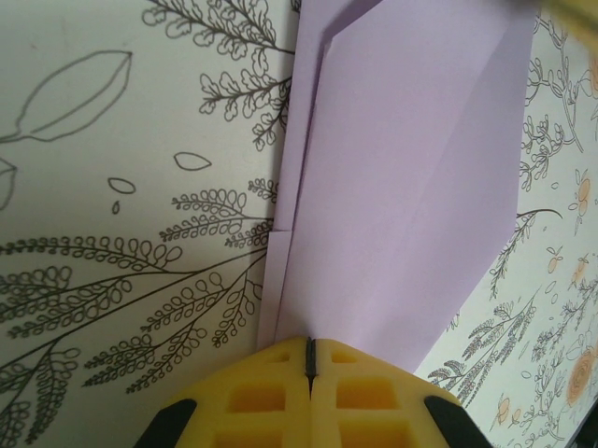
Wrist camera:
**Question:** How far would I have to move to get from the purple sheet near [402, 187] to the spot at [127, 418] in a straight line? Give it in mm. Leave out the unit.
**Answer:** 84

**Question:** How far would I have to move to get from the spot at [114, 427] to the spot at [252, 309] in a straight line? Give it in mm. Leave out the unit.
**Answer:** 35

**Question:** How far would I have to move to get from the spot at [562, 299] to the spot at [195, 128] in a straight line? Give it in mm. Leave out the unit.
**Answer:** 213

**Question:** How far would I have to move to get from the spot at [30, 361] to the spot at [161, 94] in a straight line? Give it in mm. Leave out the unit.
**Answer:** 50

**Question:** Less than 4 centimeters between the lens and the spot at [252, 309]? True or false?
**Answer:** false

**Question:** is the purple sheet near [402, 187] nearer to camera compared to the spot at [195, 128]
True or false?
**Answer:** false

